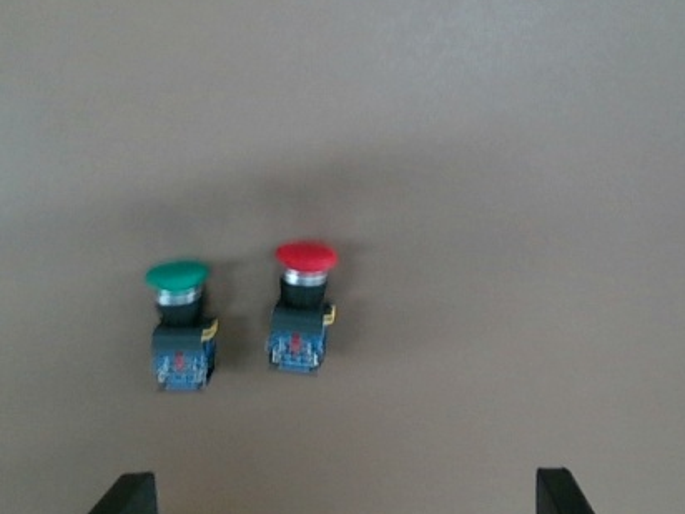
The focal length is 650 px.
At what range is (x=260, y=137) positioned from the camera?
403mm

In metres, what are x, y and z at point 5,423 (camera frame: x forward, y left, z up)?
(0.465, 0.234, -0.116)

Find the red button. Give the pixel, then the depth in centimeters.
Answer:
(303, 305), 40.5 centimeters

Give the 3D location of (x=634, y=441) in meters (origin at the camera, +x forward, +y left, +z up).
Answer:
(0.437, -0.204, -0.130)

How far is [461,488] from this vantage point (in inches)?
17.91

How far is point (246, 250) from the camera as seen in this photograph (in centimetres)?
42.3

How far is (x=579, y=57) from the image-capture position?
1.235 ft

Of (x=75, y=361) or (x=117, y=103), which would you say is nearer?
(x=117, y=103)

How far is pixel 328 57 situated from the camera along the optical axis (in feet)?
1.271

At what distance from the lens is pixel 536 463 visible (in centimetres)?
44.6

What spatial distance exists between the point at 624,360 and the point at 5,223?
16.42 inches

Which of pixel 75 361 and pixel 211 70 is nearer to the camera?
pixel 211 70

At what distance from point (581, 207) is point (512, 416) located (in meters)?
0.151

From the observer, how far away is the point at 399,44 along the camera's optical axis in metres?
0.382

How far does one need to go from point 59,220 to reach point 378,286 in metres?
0.210

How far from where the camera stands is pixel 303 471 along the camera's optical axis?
0.460 metres

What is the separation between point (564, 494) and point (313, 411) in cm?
33.0
